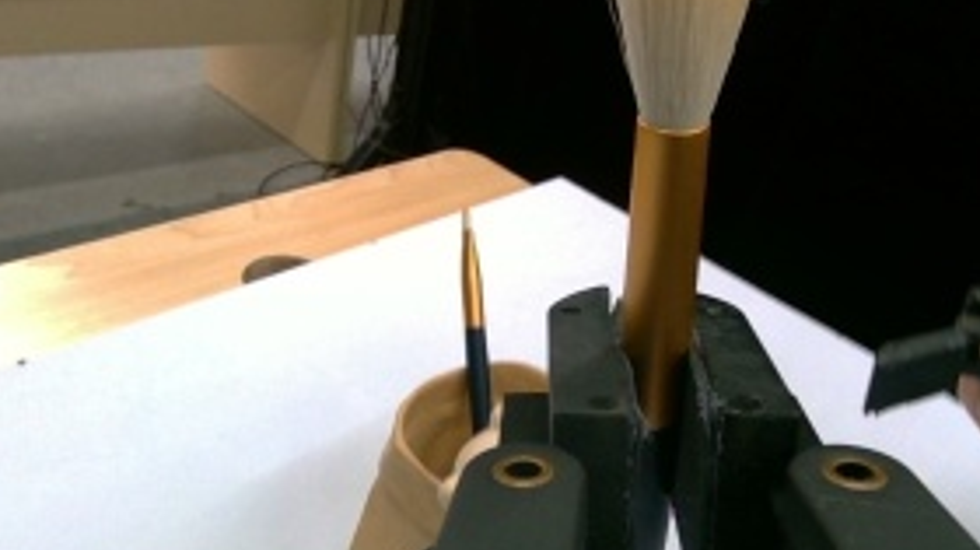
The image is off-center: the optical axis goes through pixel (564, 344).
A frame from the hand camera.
[request] In the camera's frame, with x right, y down, z forward, what is the (x, y, z) position of the gold ferrule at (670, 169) in mm?
[reply] (12, -20, 87)
